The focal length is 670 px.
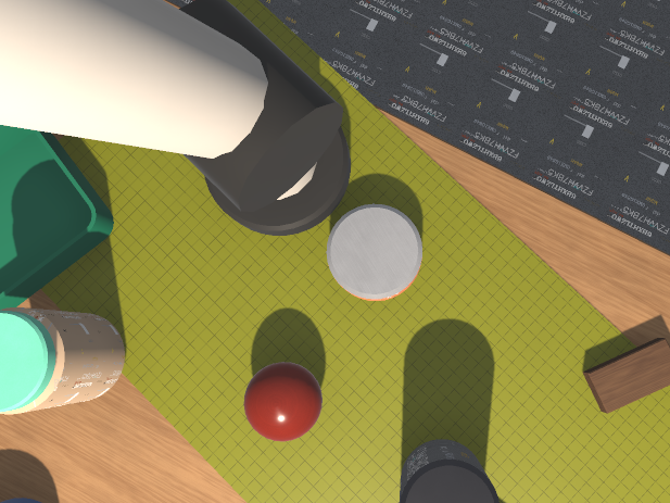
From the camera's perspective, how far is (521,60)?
1302 mm

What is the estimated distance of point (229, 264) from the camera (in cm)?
63.8

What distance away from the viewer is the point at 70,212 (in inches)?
25.89

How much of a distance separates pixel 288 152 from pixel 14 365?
254 millimetres

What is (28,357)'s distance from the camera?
50.5 centimetres

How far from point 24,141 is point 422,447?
47.3cm

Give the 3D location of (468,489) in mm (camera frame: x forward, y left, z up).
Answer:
(484, -97, -173)

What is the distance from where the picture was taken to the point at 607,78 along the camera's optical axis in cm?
127.9

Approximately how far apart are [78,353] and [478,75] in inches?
39.25

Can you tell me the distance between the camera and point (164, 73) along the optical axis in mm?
316

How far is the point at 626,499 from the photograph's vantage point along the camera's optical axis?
57.2 cm

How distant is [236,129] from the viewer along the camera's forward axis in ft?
1.336

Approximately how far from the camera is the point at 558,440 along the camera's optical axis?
58.5 cm

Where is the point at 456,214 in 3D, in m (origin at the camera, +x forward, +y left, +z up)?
(0.621, -0.114, 0.034)

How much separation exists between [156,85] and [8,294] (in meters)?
0.387

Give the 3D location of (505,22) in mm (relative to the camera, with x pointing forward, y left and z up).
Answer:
(1315, -338, 454)
